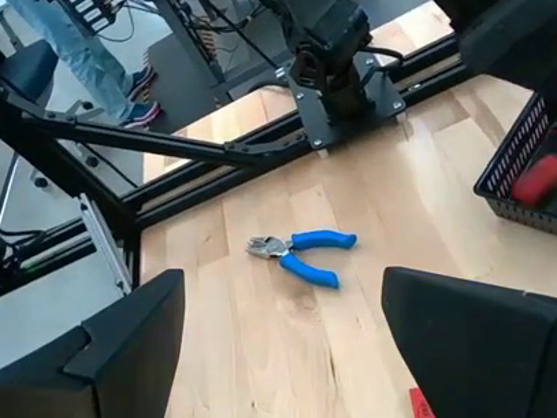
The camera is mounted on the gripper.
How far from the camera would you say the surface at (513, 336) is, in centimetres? about 6.9 centimetres
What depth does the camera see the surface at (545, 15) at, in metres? about 0.283 metres
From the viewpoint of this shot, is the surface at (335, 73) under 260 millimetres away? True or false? false
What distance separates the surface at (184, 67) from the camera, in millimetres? about 2576 millimetres
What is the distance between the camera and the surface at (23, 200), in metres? about 2.602 metres
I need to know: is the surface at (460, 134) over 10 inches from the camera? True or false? true
